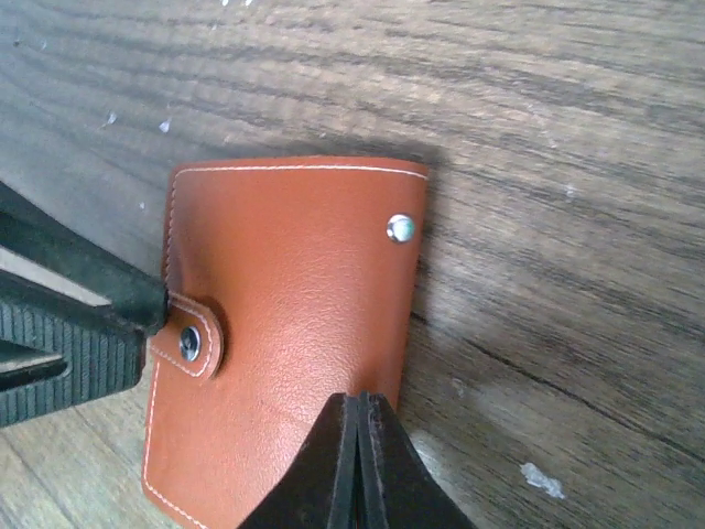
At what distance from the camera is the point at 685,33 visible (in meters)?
0.085

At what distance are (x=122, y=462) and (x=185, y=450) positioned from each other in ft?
0.178

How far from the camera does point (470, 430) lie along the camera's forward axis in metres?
0.100

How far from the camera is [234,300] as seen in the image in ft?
0.377

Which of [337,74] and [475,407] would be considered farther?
[337,74]

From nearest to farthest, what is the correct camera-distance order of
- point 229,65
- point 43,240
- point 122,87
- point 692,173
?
point 692,173 < point 43,240 < point 229,65 < point 122,87

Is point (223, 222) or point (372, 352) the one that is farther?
point (223, 222)

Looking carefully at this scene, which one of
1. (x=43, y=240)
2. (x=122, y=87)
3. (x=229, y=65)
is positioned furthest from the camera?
(x=122, y=87)

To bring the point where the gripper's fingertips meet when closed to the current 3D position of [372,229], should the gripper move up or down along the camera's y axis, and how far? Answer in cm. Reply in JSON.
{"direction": "up", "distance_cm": 4.2}

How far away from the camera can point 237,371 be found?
0.113m

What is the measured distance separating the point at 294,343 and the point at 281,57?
0.088 meters

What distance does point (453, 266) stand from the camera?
0.104 m

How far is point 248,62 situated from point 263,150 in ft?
0.102

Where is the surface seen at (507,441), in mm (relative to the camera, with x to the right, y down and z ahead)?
(35, 40, 96)

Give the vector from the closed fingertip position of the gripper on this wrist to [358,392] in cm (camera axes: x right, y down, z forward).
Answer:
(0.0, -0.6, 0.0)

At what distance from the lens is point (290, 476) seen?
2.36 inches

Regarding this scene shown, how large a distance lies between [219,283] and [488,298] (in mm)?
71

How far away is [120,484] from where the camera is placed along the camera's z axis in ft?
0.517

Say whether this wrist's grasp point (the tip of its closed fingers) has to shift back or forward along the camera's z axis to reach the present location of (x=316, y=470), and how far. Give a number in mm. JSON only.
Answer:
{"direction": "back", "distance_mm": 33}

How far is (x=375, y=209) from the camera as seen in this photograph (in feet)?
0.318

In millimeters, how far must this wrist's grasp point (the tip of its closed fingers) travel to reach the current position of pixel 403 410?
18

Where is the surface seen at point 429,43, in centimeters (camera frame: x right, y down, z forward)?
(2.0, -5.7, 11.0)

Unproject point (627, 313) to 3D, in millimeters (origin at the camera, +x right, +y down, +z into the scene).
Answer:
(57, 10, 87)

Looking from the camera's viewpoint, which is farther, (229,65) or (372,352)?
(229,65)

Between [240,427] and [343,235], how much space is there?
57 mm

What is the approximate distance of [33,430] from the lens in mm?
186

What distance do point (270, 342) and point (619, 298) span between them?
79mm
